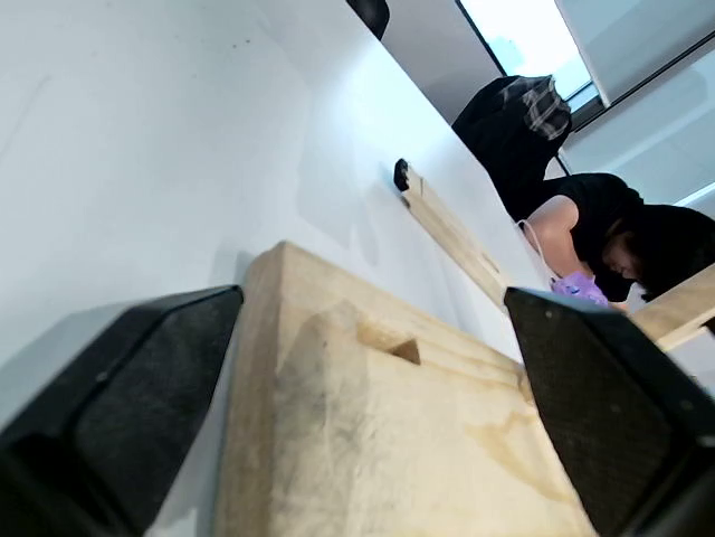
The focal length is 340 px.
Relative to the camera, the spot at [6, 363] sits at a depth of 2.7 in.
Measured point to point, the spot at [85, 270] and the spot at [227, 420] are 2.1 in apart.
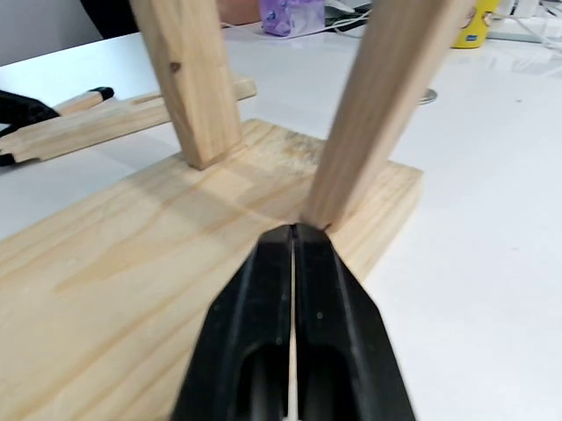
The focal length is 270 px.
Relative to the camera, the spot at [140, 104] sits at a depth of 10.1 in.
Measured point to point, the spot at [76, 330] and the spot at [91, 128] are 8.3 in apart.
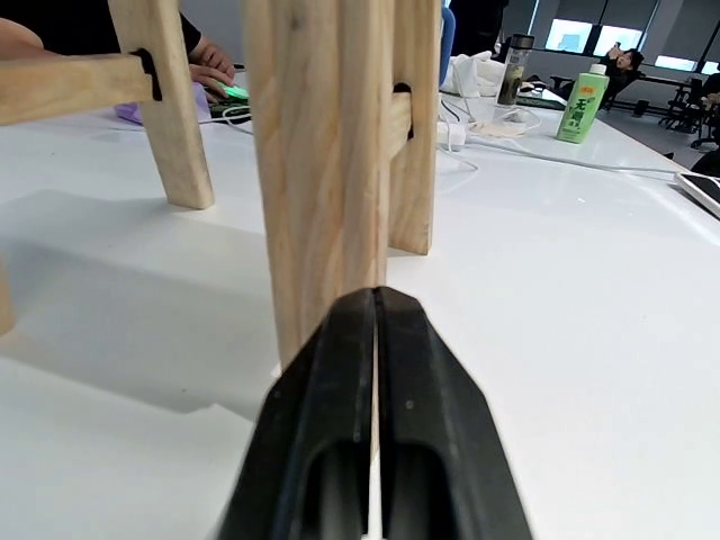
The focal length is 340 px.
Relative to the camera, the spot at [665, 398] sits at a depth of 6.9 in.
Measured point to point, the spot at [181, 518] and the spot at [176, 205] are 10.8 in apart.
